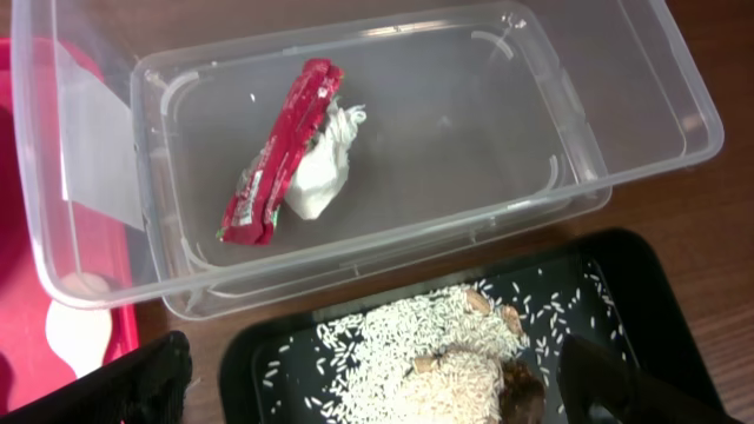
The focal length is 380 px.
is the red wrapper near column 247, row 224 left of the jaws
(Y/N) Y
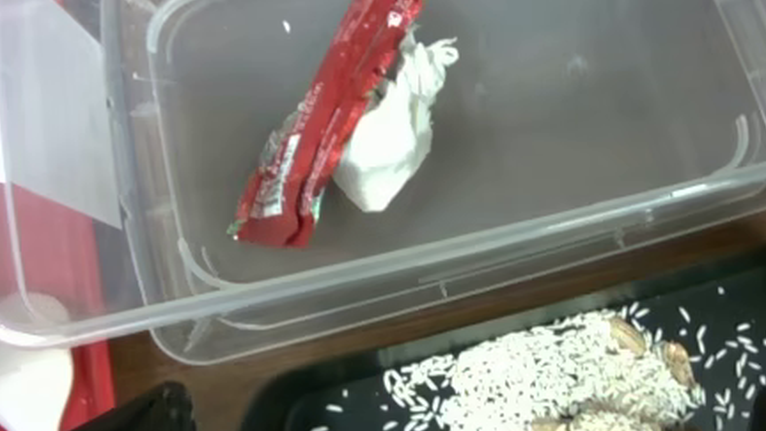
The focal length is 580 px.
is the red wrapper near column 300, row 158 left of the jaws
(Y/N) Y
